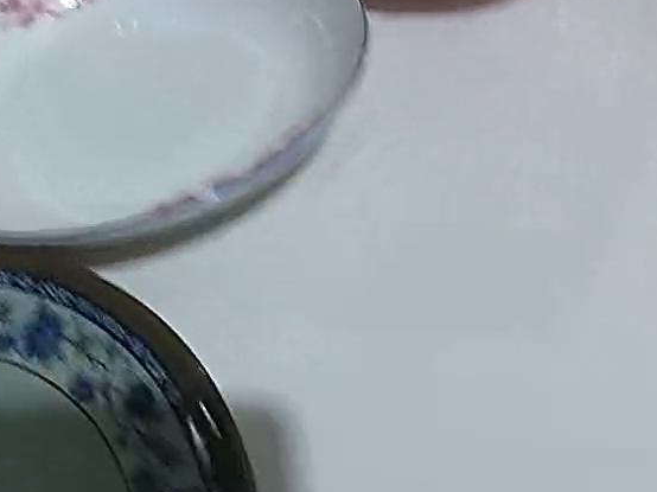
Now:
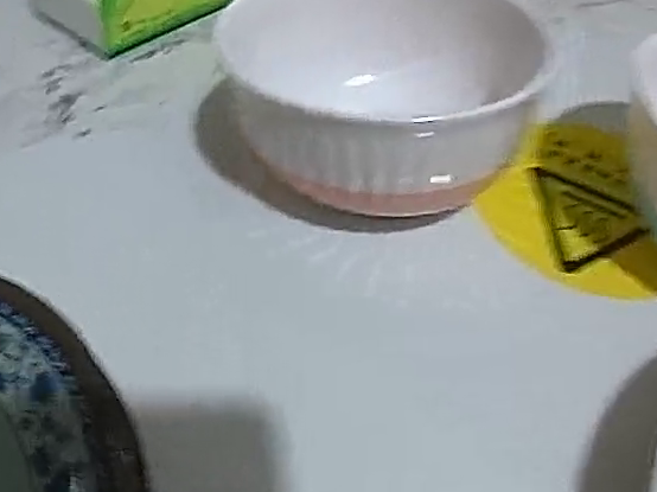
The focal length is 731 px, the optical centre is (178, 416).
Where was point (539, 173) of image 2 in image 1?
out of view
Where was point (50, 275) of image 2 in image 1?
out of view
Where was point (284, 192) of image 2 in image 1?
out of view
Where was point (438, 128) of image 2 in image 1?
out of view
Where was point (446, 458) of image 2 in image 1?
out of view
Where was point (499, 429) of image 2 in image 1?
out of view
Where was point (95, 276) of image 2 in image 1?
out of view
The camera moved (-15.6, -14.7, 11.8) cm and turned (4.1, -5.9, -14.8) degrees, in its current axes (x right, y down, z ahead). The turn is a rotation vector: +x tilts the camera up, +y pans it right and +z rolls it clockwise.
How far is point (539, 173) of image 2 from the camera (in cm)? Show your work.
Match in image 1: out of view, so can't triangulate
Depth ≈ 24.6 cm
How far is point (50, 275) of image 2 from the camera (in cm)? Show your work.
Match in image 1: out of view, so can't triangulate
Depth ≈ 25.9 cm
